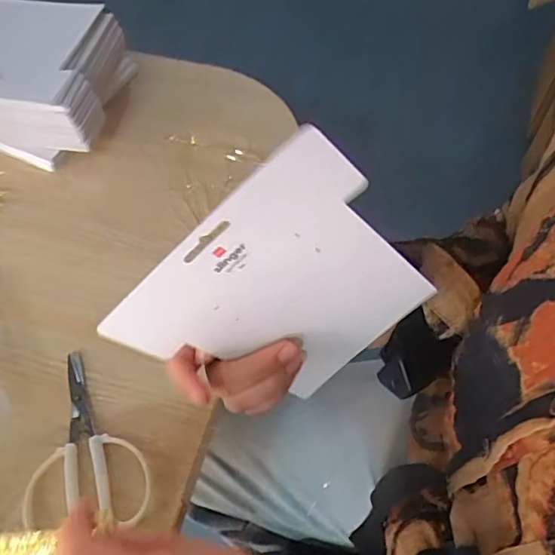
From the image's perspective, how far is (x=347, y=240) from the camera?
1.059ft

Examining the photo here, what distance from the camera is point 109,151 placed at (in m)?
0.587

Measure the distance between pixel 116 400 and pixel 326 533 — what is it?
11.98 inches

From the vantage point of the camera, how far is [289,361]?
359mm

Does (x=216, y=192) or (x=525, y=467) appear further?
(x=216, y=192)

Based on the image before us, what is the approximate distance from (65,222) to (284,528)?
1.341 feet

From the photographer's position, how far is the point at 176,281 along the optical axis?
298 millimetres

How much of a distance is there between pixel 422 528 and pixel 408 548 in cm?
2.6

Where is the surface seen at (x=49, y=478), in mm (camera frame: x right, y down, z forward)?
(-167, 147, 394)

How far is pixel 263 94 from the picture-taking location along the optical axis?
0.655m

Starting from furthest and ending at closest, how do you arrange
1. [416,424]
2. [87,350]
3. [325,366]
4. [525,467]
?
1. [416,424]
2. [87,350]
3. [325,366]
4. [525,467]

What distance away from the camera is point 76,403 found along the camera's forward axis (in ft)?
1.384

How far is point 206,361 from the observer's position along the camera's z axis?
353 millimetres

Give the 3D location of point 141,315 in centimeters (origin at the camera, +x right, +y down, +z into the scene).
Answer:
(-7.7, 2.2, 30.6)

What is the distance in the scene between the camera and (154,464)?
0.397 m

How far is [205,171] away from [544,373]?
1.290 ft

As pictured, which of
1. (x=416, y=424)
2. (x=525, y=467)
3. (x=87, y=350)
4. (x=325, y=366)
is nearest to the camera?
(x=525, y=467)

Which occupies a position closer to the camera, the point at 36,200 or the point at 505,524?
the point at 505,524

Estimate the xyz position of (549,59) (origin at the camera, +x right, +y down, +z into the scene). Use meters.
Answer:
(0.768, -0.615, 1.521)

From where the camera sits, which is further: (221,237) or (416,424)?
(416,424)

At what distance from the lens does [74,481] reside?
15.19 inches

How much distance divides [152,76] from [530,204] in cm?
46.8

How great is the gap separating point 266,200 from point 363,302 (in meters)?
0.122
